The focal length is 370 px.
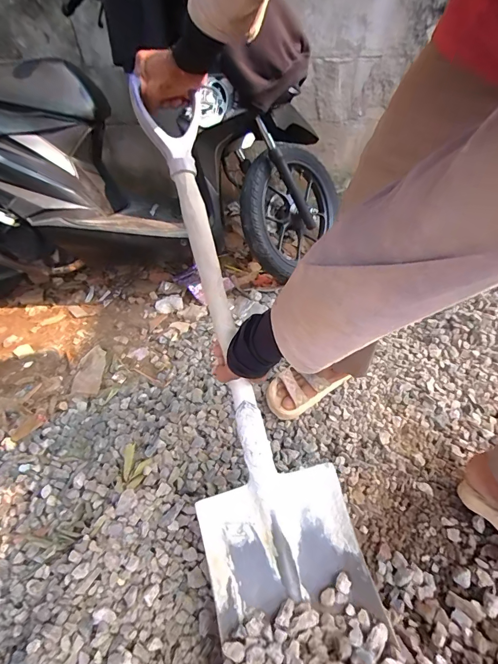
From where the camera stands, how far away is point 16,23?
4.324 feet

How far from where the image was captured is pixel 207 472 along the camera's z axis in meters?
0.799

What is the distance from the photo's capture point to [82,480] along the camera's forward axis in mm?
874

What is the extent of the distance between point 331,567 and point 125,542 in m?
0.380

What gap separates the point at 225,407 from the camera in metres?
0.941

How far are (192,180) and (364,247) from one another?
0.429 metres

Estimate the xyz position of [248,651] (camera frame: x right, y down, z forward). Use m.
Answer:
(-0.001, 0.428, 0.494)

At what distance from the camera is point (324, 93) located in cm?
144.7

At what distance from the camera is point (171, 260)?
62.54 inches

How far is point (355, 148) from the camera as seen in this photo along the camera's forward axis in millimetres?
1666

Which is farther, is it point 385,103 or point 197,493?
point 385,103

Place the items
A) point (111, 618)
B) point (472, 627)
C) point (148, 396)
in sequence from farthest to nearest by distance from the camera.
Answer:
1. point (148, 396)
2. point (111, 618)
3. point (472, 627)

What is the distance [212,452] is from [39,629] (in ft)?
1.332

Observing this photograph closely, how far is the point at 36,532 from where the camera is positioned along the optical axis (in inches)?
30.32

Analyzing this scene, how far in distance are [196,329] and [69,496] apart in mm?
674

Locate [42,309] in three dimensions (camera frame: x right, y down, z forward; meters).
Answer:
(-0.804, -0.087, 1.434)

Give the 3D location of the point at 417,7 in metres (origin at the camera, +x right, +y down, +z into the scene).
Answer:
(0.571, -1.098, 1.246)

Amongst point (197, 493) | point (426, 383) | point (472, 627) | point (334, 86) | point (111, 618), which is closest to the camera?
point (472, 627)

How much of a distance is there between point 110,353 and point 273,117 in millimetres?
938

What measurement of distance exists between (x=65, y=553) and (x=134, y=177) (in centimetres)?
167.6

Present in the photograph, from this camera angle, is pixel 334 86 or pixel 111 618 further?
pixel 334 86

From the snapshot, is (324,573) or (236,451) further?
(236,451)

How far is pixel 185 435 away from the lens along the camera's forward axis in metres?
0.861
